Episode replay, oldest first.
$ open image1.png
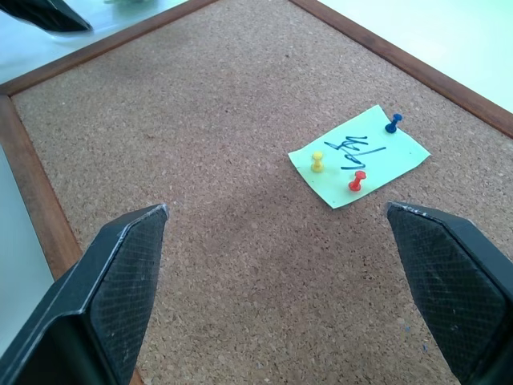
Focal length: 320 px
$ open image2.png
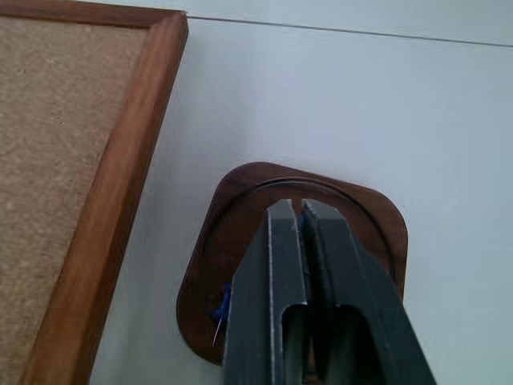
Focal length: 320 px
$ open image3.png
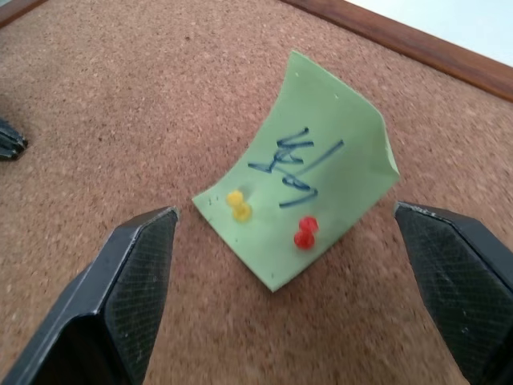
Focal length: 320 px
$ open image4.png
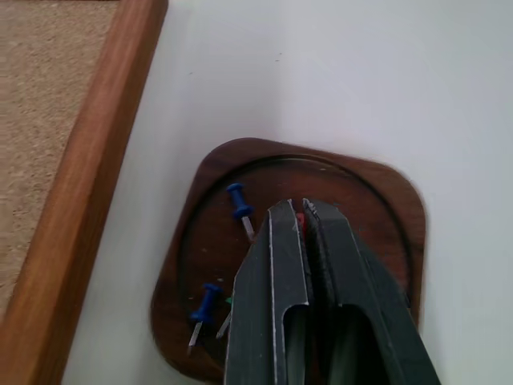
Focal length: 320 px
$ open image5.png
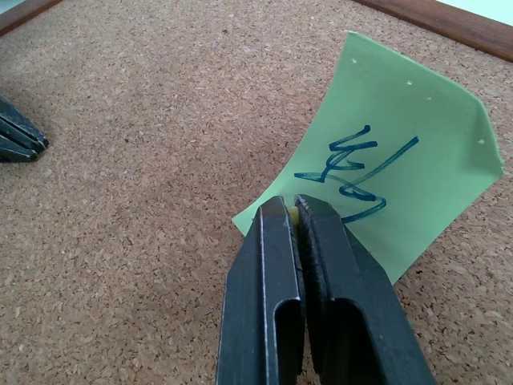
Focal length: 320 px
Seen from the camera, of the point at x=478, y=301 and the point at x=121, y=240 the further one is the point at x=121, y=240.
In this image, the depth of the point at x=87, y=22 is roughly 18.9 centimetres.
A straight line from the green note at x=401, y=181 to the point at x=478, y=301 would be 4.0 centimetres long.
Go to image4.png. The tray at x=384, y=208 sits 12.8 centimetres from the camera.
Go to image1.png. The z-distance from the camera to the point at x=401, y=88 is 23.9 centimetres.
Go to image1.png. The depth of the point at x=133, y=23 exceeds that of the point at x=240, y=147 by 9.7 centimetres.
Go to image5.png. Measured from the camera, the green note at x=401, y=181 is 9.8 centimetres away.
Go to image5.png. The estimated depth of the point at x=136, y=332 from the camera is 9.7 centimetres.
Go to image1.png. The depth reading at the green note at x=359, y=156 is 20.9 centimetres.
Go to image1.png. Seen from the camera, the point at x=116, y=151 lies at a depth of 22.8 centimetres.
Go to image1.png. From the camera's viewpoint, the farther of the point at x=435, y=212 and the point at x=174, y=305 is the point at x=174, y=305.
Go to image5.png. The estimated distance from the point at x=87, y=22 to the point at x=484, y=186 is 21.9 centimetres.
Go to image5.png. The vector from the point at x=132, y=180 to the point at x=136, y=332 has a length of 5.8 centimetres.
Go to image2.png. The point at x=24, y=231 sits 14.1 centimetres from the camera.
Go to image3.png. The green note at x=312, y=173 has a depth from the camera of 13.0 centimetres.
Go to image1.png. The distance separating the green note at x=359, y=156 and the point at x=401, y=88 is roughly 7.6 centimetres.
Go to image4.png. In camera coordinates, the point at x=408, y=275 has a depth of 11.7 centimetres.
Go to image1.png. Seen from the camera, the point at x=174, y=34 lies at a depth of 29.7 centimetres.
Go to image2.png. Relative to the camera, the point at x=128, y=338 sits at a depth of 12.9 centimetres.
